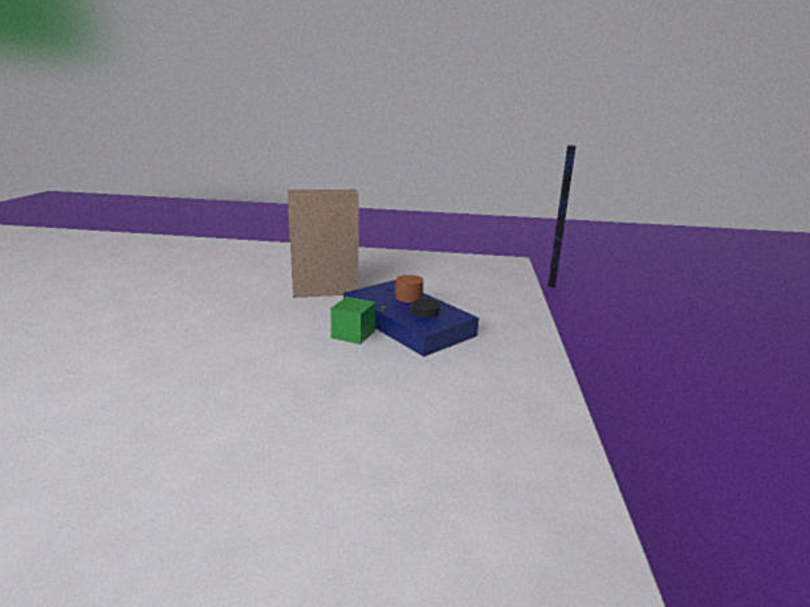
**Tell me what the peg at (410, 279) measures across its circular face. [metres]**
0.05 meters

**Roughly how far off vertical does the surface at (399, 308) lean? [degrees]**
89 degrees

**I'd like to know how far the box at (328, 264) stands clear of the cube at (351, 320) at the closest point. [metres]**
0.13 meters

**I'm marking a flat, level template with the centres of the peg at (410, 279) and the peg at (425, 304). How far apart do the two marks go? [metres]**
0.07 meters

